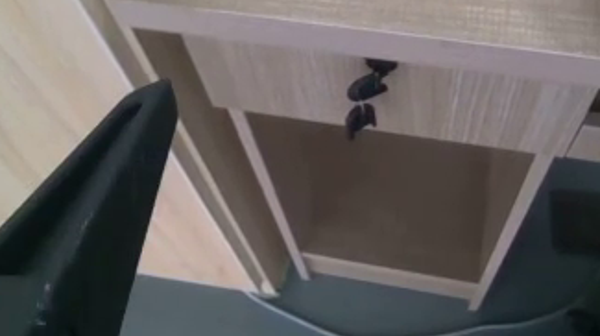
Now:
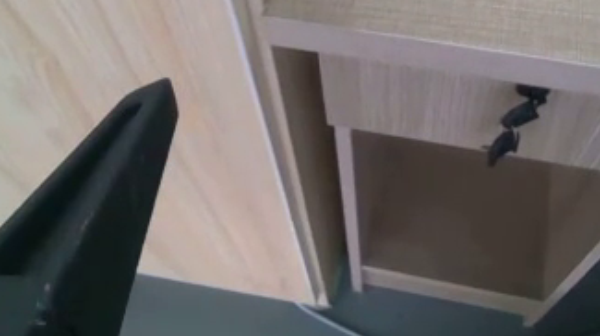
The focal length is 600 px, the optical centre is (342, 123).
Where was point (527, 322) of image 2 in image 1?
[471, 306]
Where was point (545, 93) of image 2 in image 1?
[392, 66]
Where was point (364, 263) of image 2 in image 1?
[303, 250]
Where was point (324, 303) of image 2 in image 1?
[269, 291]
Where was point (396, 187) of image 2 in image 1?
[337, 175]
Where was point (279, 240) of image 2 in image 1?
[201, 225]
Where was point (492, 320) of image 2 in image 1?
[437, 305]
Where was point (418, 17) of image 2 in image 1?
out of view
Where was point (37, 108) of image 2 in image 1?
out of view
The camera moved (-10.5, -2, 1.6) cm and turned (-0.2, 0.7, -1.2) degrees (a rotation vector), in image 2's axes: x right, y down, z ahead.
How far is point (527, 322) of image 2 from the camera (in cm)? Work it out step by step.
In image 1: (471, 306)
Lens distortion: small
With the camera's turn undone = (471, 306) rotated by (0.2, -0.7, 1.2) degrees = (459, 306)
Shift in x = 459 - 527 = -68 px
Pixels from centre = 459 - 342 = 117 px
Depth = (focal length * move right - pixels from centre * move ahead) / shift = (600 * (-10.5) - 117 * 1.6) / (-68) = (-6300 - 187.2) / (-68) = -6487.2 / (-68) = 95.4 cm
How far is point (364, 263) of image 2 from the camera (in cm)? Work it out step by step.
In image 1: (303, 250)
Lens distortion: small
With the camera's turn undone = (303, 250) rotated by (0.2, -0.7, 1.2) degrees = (293, 247)
Shift in x = 293 - 364 = -71 px
Pixels from centre = 293 - 342 = -49 px
Depth = (focal length * move right - pixels from centre * move ahead) / shift = (600 * (-10.5) - (-49) * 1.6) / (-71) = (-6300 - (-78.4)) / (-71) = -6221.6 / (-71) = 87.6 cm
